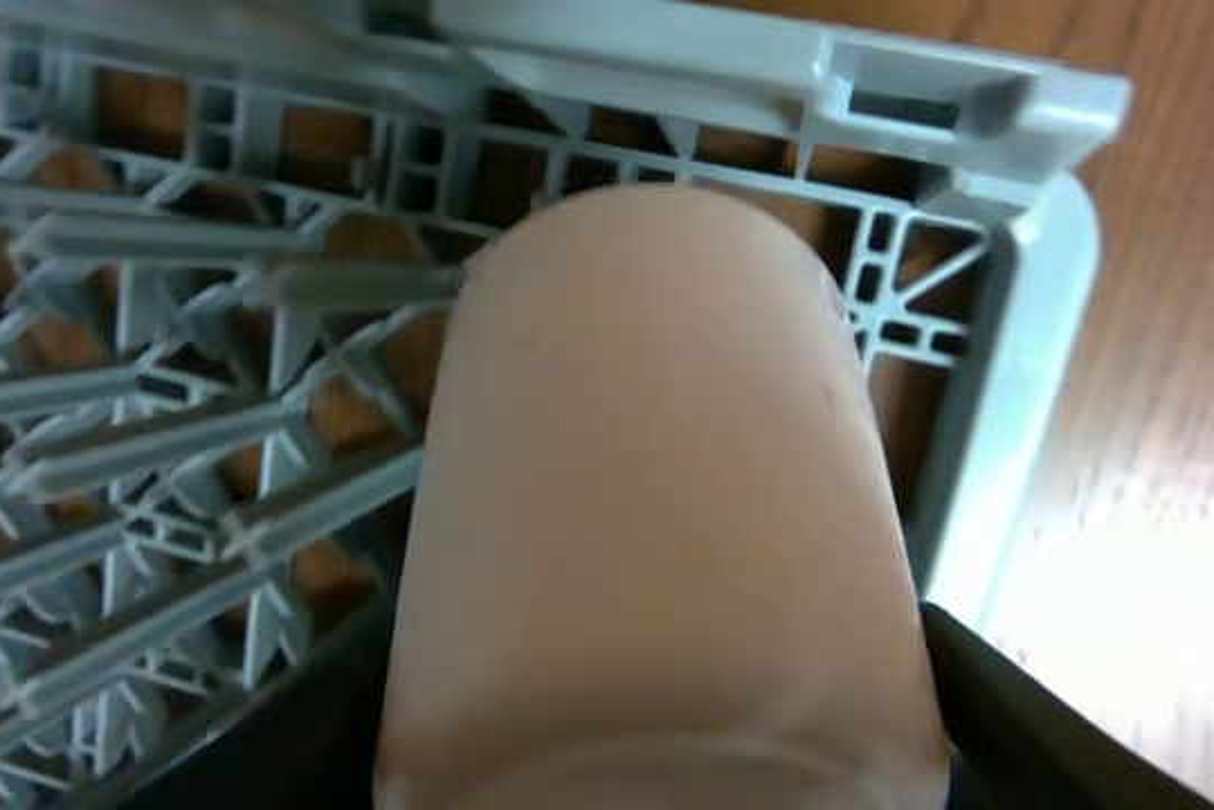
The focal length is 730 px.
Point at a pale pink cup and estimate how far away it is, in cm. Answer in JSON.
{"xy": [655, 471], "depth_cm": 7.5}
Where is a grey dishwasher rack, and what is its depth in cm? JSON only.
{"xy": [1012, 136], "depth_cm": 11.3}
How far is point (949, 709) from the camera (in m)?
0.08
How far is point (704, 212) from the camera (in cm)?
10.2
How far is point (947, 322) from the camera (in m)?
0.19
